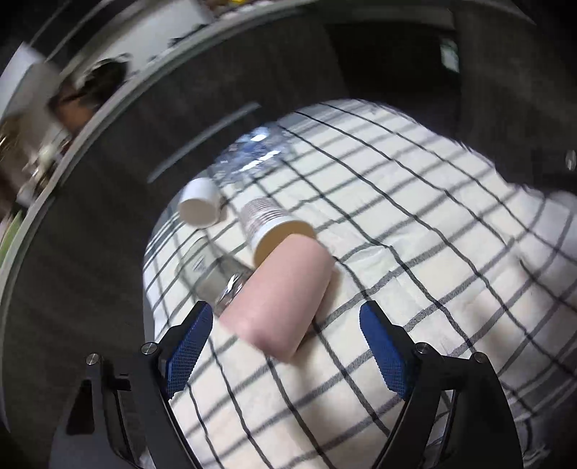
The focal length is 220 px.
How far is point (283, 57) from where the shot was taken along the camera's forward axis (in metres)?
0.665

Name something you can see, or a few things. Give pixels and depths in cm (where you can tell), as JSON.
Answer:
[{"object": "checked cloth", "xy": [415, 252], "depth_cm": 20.6}, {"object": "striped paper cup", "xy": [270, 225], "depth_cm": 21.2}, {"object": "clear glass", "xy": [212, 274]}, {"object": "clear plastic container", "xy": [256, 154]}, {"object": "pink cup", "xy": [280, 297], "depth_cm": 17.3}, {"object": "white cup", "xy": [200, 209], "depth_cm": 32.6}]

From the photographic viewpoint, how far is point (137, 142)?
0.690 meters

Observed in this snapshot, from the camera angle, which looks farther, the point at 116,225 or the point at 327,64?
the point at 116,225

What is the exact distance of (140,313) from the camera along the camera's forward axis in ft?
2.890

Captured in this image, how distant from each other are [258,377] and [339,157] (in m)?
0.326

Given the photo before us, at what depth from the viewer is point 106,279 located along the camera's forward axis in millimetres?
757

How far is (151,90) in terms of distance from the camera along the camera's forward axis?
0.567 meters

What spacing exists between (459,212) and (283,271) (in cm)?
21.9

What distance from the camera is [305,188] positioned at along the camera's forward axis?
12.50 inches

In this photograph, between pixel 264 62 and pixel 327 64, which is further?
pixel 327 64

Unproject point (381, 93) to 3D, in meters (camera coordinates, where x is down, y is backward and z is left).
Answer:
(-0.577, -0.647, -0.364)

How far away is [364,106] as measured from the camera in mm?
385

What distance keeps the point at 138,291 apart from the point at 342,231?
1.105m

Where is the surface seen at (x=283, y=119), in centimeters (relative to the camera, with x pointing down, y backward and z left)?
(-29.7, -46.7, 0.6)

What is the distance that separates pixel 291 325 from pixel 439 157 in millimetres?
307

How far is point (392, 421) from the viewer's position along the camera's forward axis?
0.130 m

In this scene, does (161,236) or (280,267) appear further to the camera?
(161,236)
